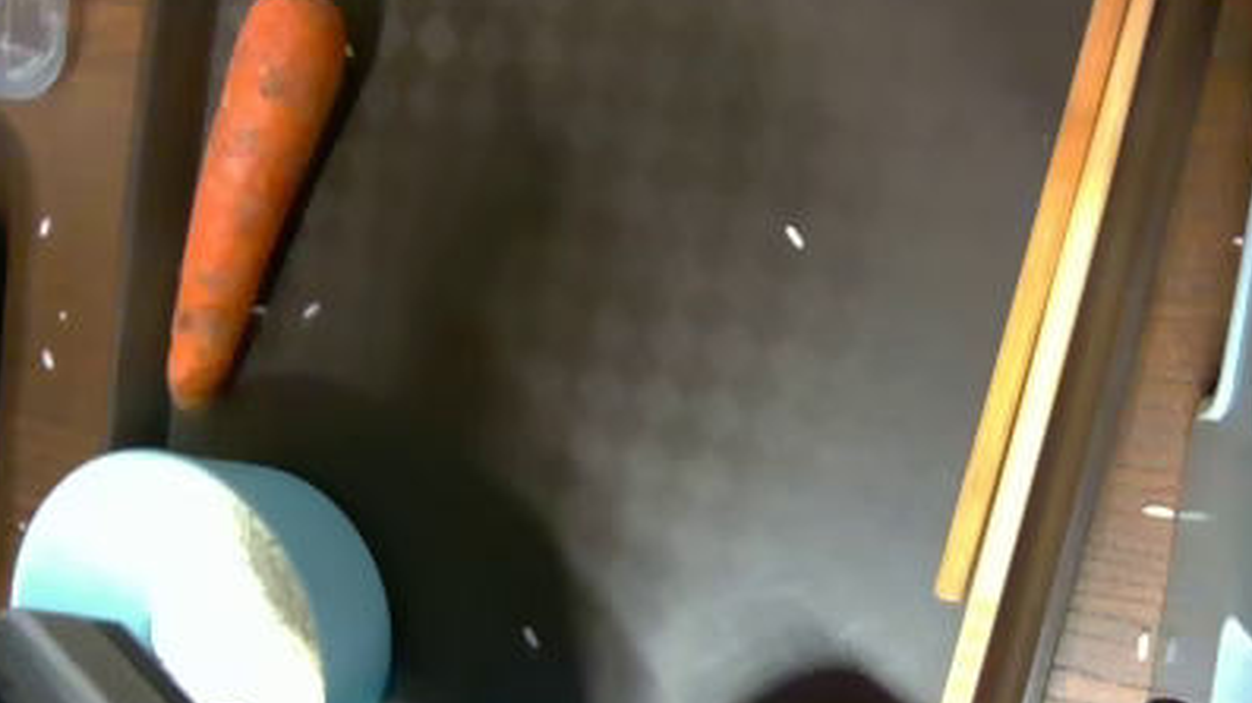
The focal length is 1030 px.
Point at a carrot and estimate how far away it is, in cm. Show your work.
Position in the image: (282, 86)
Edges: (199, 183), (286, 212)
Apparent span = sqrt((286 - 199)^2 + (212 - 183)^2) = 92 px
Actual span ≈ 2.6 cm
Depth = focal length * actual span / apparent span = 1030 * 2.6 / 92 = 29.1 cm
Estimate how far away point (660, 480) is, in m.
0.285
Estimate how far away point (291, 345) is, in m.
0.322
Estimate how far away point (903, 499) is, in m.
0.262
